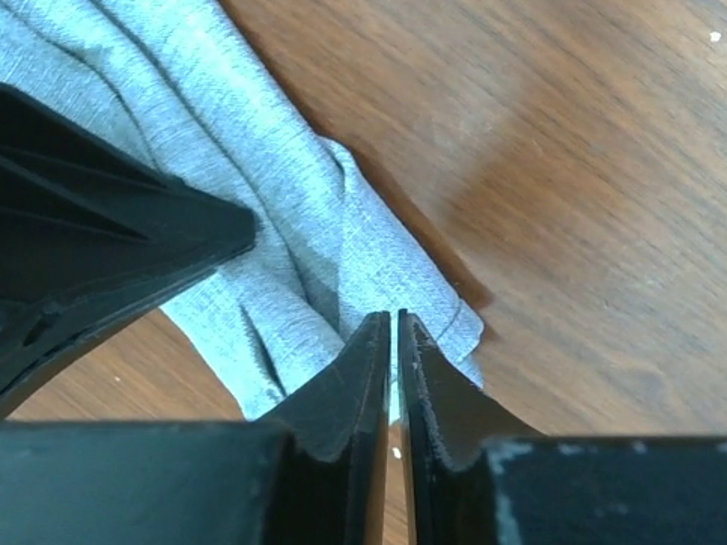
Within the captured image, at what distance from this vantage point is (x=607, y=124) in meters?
0.15

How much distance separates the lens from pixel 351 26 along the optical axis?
0.536ft

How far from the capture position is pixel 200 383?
0.836 ft

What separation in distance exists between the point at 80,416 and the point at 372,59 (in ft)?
0.76

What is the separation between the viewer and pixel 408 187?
0.590 feet

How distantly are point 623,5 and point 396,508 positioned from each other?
0.20 metres

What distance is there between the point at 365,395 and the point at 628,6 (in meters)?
0.11

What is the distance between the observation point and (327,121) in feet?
0.59

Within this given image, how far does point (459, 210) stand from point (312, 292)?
5.5cm

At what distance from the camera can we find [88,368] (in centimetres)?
27.7

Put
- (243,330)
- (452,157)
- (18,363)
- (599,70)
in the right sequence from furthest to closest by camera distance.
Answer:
(243,330) > (452,157) > (599,70) > (18,363)

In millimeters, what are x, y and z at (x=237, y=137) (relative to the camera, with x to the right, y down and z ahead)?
(-38, -41, 182)

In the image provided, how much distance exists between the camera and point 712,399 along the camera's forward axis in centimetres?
17.6

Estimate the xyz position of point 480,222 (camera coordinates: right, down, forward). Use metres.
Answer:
(0.035, -0.015, 0.177)

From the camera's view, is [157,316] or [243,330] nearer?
[243,330]

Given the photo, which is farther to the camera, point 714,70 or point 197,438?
point 714,70

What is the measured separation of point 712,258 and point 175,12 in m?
0.17

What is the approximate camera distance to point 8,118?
0.15 metres

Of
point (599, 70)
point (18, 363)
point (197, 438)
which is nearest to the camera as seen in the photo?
point (197, 438)

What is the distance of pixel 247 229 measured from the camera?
18.5 cm

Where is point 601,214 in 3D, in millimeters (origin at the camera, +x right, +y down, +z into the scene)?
(67, -16, 163)

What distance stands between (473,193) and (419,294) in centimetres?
3.4

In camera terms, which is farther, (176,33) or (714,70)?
(176,33)
